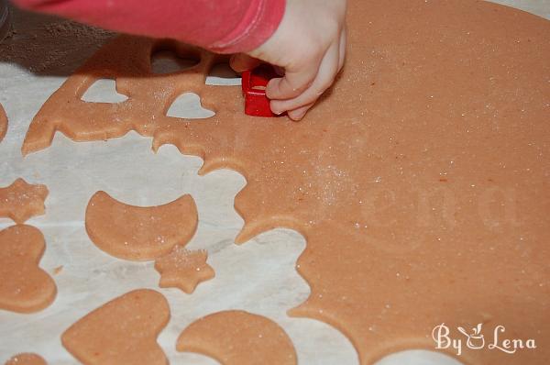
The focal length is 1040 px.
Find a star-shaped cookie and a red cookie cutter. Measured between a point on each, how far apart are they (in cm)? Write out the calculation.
Star-shaped cookie: pixel (183, 269), depth ≈ 54.5 cm
Red cookie cutter: pixel (258, 90), depth ≈ 61.0 cm
Gap in the image plane ≈ 10.6 cm
Depth gap = 61.0 − 54.5 = 6.5 cm
Distance = √(gap in the image plane² + depth gap²) = √(10.6² + 6.5²) = 12.4 cm
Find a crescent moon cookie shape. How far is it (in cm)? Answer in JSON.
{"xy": [139, 226], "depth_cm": 56.0}
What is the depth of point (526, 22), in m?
0.677
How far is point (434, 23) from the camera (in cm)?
67.6
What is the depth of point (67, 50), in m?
0.678
